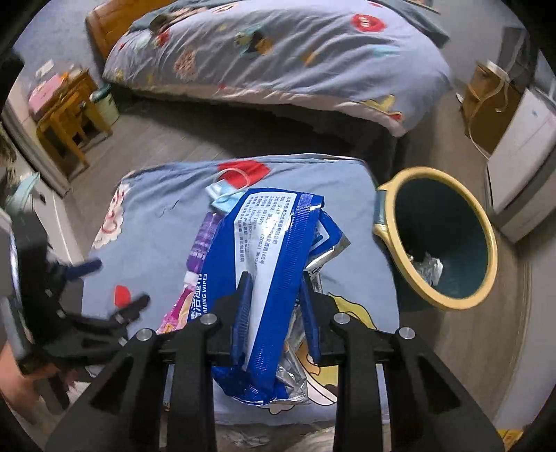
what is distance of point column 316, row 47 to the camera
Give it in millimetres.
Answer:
About 345 millimetres.
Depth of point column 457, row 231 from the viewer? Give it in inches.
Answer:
About 13 inches.
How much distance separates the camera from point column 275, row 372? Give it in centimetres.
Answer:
About 10 centimetres.
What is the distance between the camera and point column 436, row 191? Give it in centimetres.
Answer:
About 34 centimetres.
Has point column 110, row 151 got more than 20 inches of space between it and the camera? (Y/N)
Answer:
Y.
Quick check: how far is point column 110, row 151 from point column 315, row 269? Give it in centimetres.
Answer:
About 128 centimetres.
